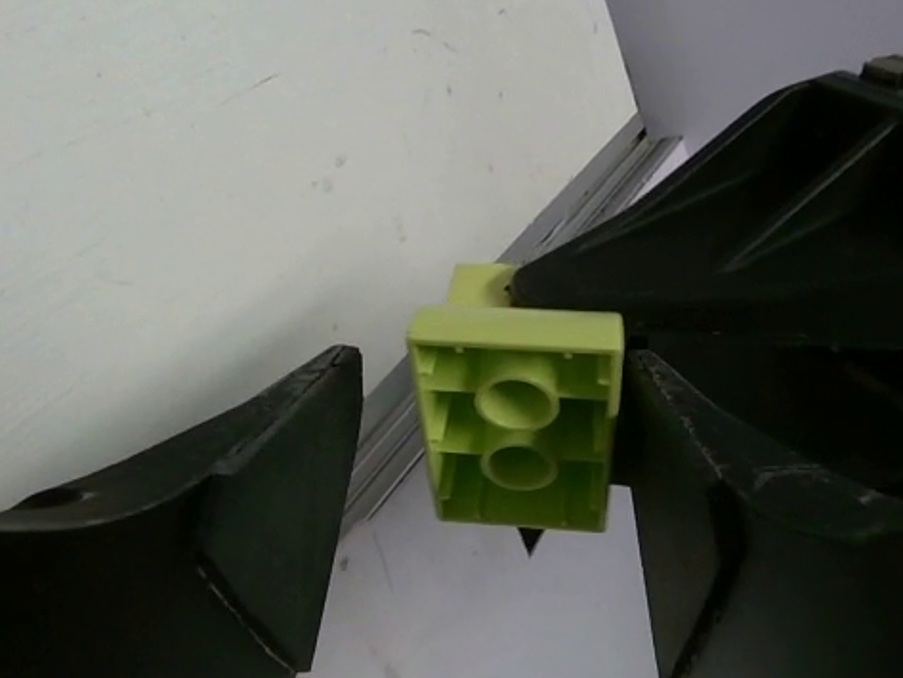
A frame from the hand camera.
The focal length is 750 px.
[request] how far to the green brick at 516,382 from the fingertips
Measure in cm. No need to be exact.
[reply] Around 3 centimeters.
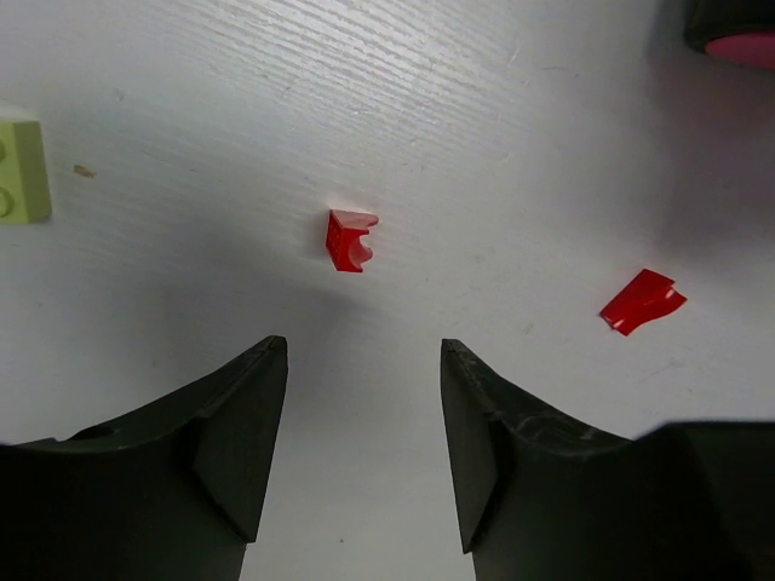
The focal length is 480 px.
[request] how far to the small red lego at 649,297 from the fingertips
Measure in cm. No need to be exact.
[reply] Around 16 centimeters.
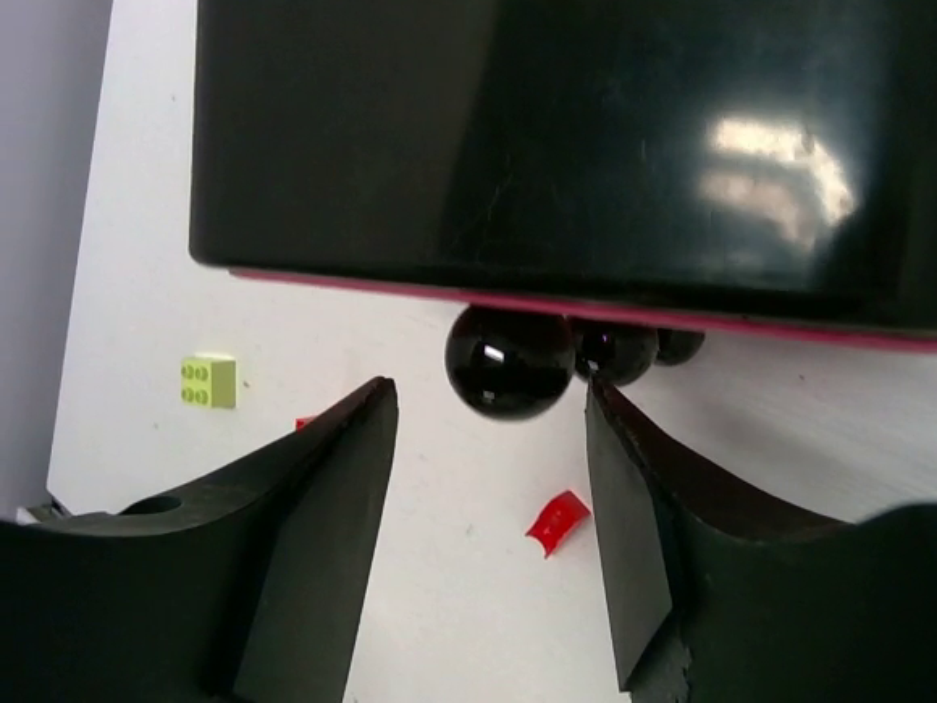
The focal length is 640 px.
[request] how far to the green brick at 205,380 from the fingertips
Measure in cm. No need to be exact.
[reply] Around 35 centimeters.
